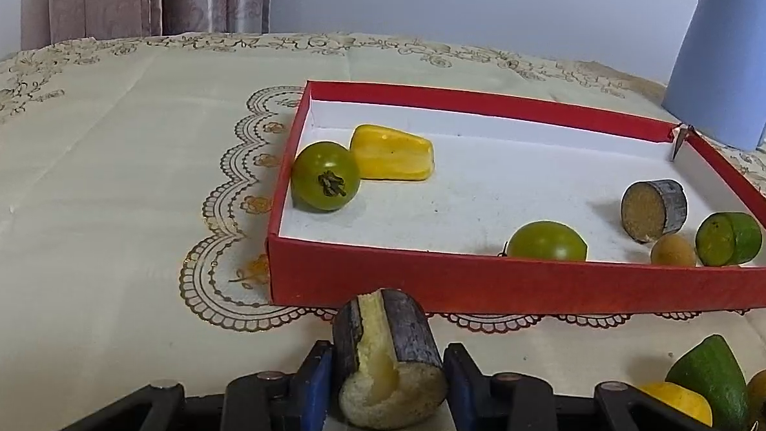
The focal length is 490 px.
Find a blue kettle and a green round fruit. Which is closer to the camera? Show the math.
Blue kettle: at (732, 59), depth ~ 44.7 cm
Green round fruit: at (327, 179), depth ~ 22.6 cm
Comparison: 22.6 < 44.7
Closer: green round fruit
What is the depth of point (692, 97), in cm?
49.9
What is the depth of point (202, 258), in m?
0.209
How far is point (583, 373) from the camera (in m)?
0.179
